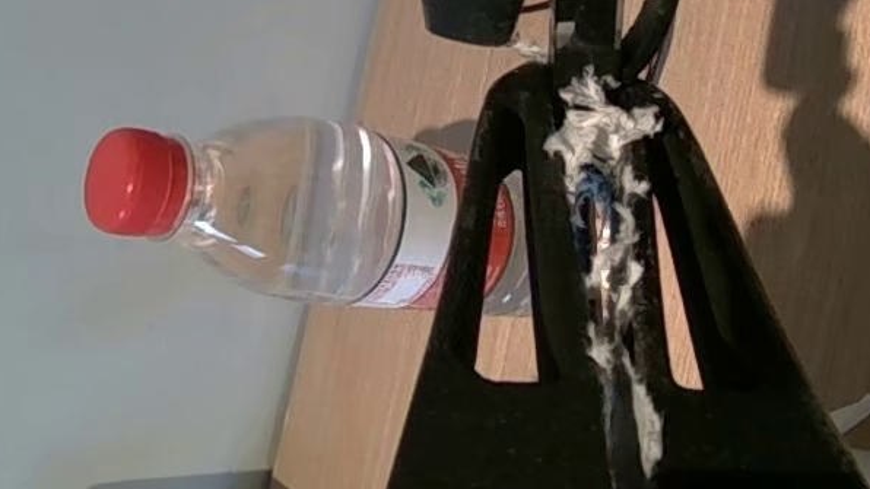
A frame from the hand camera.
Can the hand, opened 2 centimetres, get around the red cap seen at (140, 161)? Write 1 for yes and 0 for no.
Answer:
0
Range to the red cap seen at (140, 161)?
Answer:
around 28.2 centimetres
